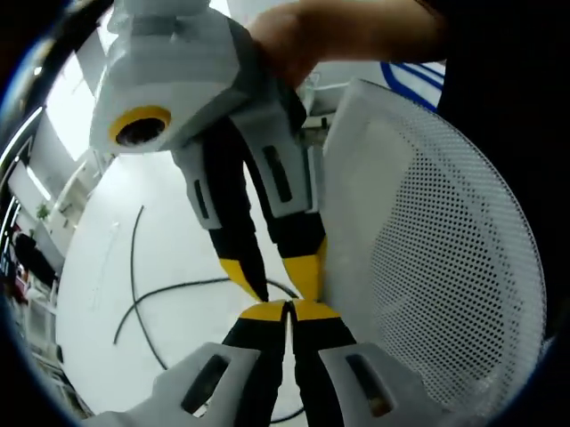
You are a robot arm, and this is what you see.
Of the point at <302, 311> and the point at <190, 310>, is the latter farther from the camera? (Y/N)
Y
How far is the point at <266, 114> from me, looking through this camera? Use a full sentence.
The distance from the camera to the point at <266, 114> is 7.6cm.
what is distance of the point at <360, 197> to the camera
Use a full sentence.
By my estimate, the point at <360, 197> is 20.2cm from the camera.
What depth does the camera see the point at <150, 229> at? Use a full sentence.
In camera coordinates, the point at <150, 229> has a depth of 38.7cm.
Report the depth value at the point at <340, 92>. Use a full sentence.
From the lens, the point at <340, 92> is about 98.4cm away.
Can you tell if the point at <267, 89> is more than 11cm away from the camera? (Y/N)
N
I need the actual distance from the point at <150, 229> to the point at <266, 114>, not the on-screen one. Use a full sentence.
A string stretched from the point at <150, 229> to the point at <266, 114> would measure 46.6cm.
